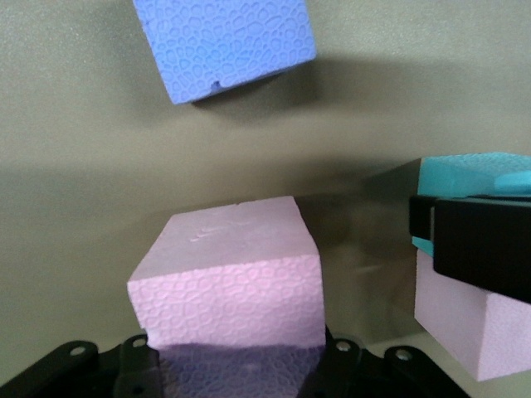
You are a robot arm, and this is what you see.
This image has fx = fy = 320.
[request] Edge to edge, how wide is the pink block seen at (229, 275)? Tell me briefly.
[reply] Approximately 5.7 centimetres.
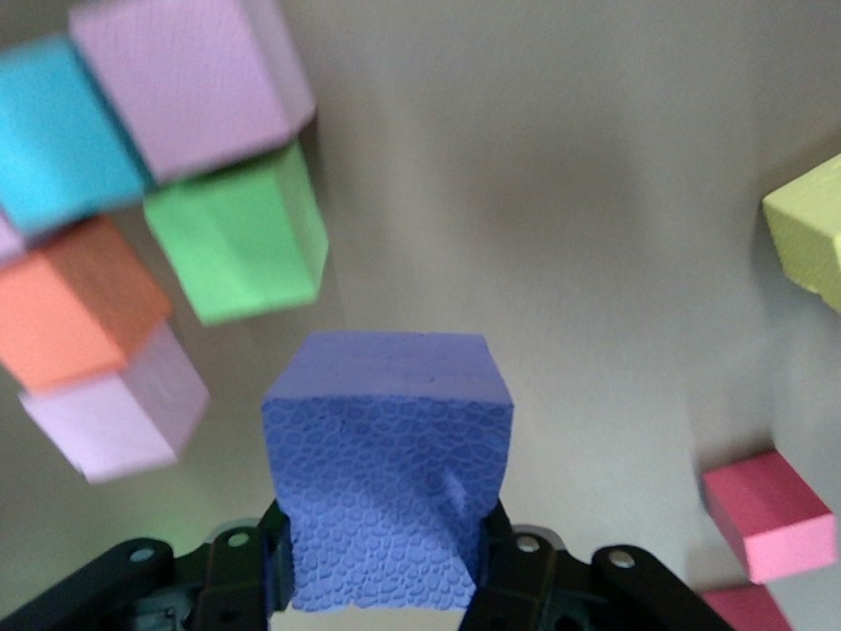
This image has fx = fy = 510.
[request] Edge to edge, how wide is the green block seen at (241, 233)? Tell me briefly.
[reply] Approximately 7.6 centimetres.
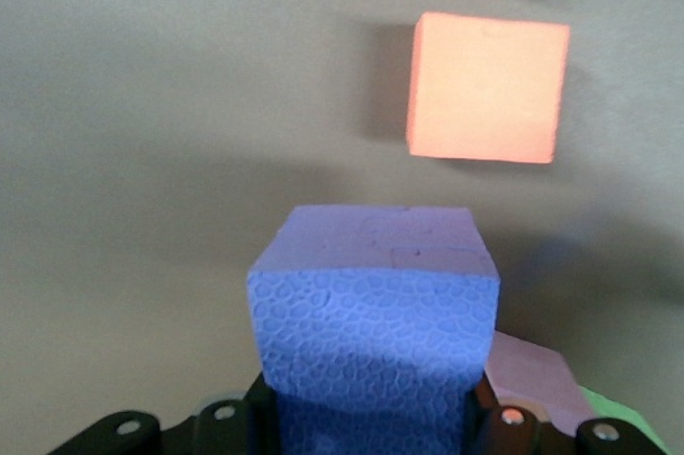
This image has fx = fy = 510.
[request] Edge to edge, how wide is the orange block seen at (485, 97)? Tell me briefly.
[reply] Approximately 6.5 centimetres.
